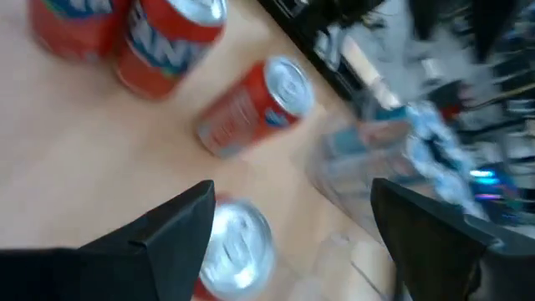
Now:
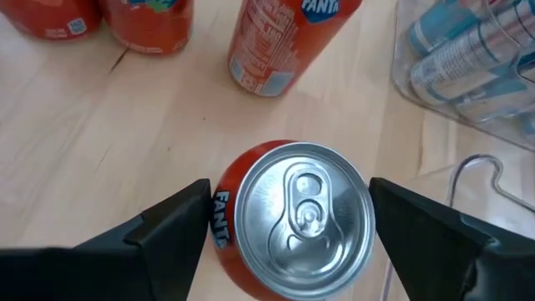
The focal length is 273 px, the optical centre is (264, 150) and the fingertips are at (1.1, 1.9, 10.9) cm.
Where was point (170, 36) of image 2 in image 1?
[161, 89]
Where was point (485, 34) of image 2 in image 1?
[366, 161]
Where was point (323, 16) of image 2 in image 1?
[276, 124]
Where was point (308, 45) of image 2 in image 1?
[260, 136]
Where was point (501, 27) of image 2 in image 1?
[375, 159]
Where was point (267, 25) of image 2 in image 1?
[238, 114]
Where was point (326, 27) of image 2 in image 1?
[275, 131]
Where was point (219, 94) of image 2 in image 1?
[181, 142]
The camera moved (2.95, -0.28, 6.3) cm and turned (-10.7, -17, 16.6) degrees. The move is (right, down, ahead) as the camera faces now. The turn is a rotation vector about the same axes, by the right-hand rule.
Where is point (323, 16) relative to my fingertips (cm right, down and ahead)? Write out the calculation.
In image 1: (276, 124)
Lens distortion: small
Without the rotation = (276, 124) rotated by (10.7, 17, -16.6) degrees = (345, 53)
Shift in y = 53 - 16 = 37 px
Pixels from centre = 53 - 150 = -97 px
Depth = (focal length * move down - pixels from centre * move ahead) / shift = (273 * (-0.28) - (-97) * 6.3) / 37 = (-76.44 - (-611.1)) / 37 = 534.66 / 37 = 14.5 cm
Right of the camera = (x - centre x) * depth / focal length = (323 - 264) * 14.5 / 273 = 3.1 cm
Down from the camera = (y - centre y) * depth / focal length = (16 - 150) * 14.5 / 273 = -7.1 cm
From the fingertips = (right, down, depth) - fingertips = (3.1, -7.1, 14.5) - (1.1, 1.9, 10.9) = (2.0, -9.0, 3.6) cm
Between the fingers? no
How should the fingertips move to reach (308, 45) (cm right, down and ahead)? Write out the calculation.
In image 1: (260, 136)
Lens distortion: small
Without the rotation = (260, 136) rotated by (10.7, 17, -16.6) degrees = (331, 72)
Shift in y = 72 - 45 = 27 px
Pixels from centre = 72 - 150 = -78 px
Depth = (focal length * move down - pixels from centre * move ahead) / shift = (273 * (-0.28) - (-78) * 6.3) / 27 = (-76.44 - (-491.4)) / 27 = 414.96 / 27 = 15.4 cm
Right of the camera = (x - centre x) * depth / focal length = (308 - 264) * 15.4 / 273 = 2.5 cm
Down from the camera = (y - centre y) * depth / focal length = (45 - 150) * 15.4 / 273 = -5.9 cm
From the fingertips = (right, down, depth) - fingertips = (2.5, -5.9, 15.4) - (1.1, 1.9, 10.9) = (1.4, -7.8, 4.5) cm
Between the fingers? no
